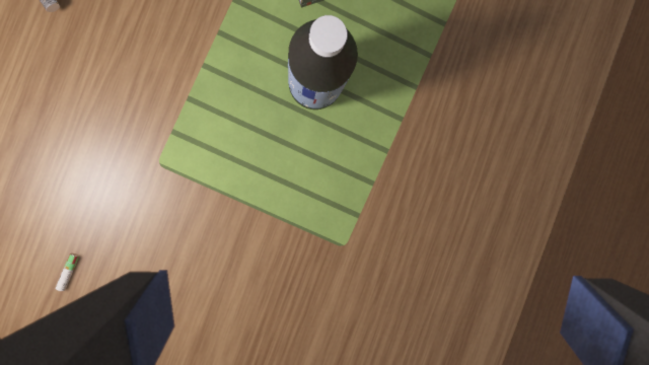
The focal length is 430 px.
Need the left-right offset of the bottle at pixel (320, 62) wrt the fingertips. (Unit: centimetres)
left by 1.7 cm
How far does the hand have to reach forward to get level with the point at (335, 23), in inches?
about 11.5 in
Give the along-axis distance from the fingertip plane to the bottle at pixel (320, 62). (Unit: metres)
about 0.307 m
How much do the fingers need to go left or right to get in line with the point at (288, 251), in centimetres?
left by 5.9 cm
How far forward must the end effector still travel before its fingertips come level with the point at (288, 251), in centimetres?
about 38.9 cm
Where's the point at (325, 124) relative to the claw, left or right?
left
